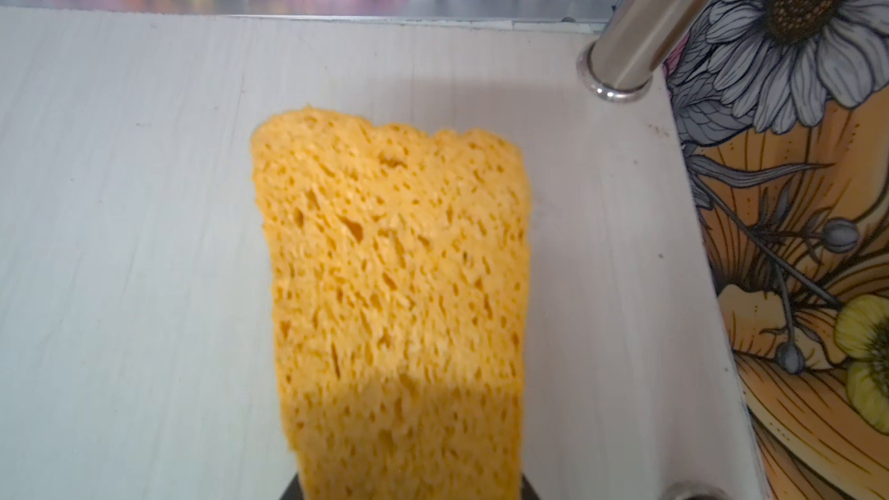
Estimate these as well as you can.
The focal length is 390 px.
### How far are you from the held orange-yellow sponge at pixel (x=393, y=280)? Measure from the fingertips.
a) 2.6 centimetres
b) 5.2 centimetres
b)

